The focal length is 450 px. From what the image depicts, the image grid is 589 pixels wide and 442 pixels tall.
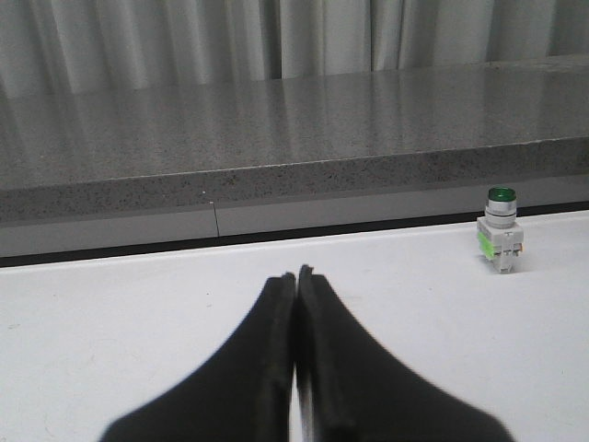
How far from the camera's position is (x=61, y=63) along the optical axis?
108.2cm

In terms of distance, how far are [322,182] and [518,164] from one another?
22.5 cm

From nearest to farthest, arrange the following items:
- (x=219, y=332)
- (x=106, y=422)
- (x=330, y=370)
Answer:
(x=330, y=370)
(x=106, y=422)
(x=219, y=332)

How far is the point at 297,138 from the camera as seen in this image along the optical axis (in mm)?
599

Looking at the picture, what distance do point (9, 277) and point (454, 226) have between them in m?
0.516

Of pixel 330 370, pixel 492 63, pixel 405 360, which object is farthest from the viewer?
pixel 492 63

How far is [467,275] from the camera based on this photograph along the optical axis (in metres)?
0.451

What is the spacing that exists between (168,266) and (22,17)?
2.870 feet

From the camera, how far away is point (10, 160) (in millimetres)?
594

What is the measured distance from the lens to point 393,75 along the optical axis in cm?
99.1

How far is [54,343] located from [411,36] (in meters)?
0.991

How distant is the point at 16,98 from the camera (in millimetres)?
1091

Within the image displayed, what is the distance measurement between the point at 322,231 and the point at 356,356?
1.571 ft

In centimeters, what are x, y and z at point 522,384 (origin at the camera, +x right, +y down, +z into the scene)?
(16.2, 13.1, 32.5)

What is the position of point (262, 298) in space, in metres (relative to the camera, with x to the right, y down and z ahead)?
(-0.008, 0.024, 0.109)

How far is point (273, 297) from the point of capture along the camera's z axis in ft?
0.358

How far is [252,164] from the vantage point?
513 mm

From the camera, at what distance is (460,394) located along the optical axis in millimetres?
322

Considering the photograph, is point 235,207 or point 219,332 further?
point 235,207

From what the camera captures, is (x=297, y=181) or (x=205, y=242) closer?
(x=297, y=181)

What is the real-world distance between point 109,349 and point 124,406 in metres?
0.070

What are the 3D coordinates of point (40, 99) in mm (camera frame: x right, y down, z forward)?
(-585, -231, 1046)

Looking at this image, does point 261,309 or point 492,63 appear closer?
point 261,309
